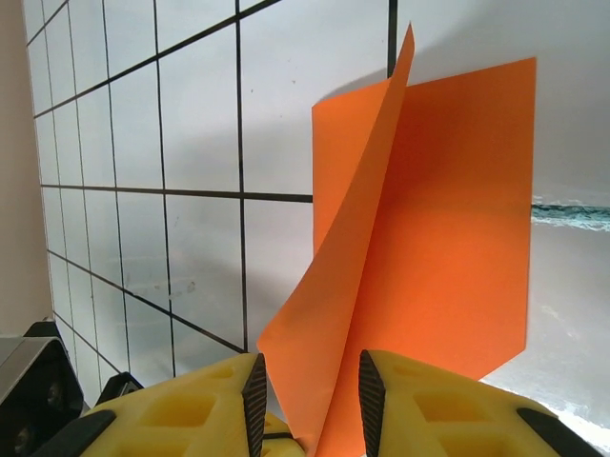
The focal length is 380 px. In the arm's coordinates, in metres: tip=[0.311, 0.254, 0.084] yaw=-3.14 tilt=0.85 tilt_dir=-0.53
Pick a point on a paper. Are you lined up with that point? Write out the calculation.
Paper: at (429, 238)
Spot straight below the gripper: (443, 309)
Gap right in the image ≈ -0.005 m
Gap up in the image ≈ 0.027 m
Image right, in the arm's axes = (cos(yaw), sin(yaw)) = (cos(-3.14), sin(-3.14)) = (-1.000, -0.002)
Image up, in the arm's axes = (-sin(yaw), cos(yaw)) = (0.002, -1.000)
Move = gap right × image right + gap up × image up = -0.005 × (-1.000, -0.002) + 0.027 × (0.002, -1.000) = (0.005, -0.027) m
Goal = tip + move = (0.311, 0.254) + (0.005, -0.027) = (0.316, 0.227) m
Distance to move = √(0.005² + (-0.027)²) = 0.027 m
Lined up (within 0.02 m)? 0.027 ≥ 0.02, so no
